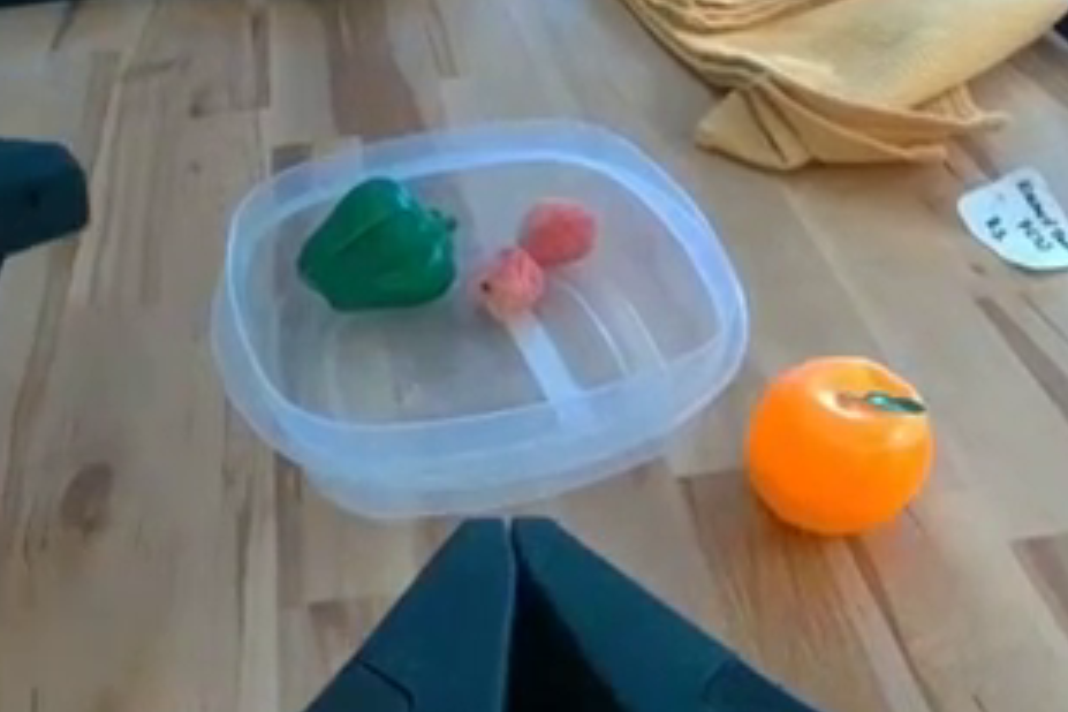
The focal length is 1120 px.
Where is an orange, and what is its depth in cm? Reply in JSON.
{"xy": [838, 440], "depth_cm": 32.1}
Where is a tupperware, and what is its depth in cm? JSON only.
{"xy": [319, 423], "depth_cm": 36.5}
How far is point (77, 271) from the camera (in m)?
0.485
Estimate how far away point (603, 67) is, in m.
0.591
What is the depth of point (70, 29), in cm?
68.3
